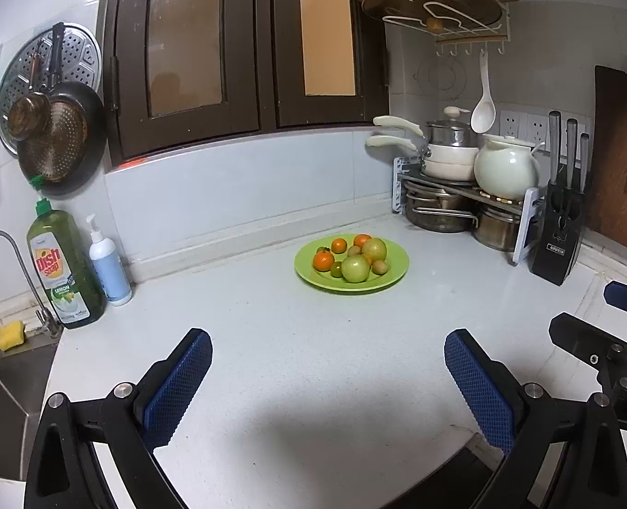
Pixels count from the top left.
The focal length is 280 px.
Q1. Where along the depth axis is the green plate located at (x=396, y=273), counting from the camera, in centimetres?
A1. Roughly 48.5 cm.

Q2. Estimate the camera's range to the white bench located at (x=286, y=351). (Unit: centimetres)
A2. Roughly 36.4 cm.

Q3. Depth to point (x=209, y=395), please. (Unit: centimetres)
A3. Roughly 29.8 cm.

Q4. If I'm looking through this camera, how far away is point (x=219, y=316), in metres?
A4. Roughly 0.436 m.

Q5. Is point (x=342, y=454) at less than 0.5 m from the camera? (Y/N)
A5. Y.

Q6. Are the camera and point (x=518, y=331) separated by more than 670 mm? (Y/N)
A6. N.

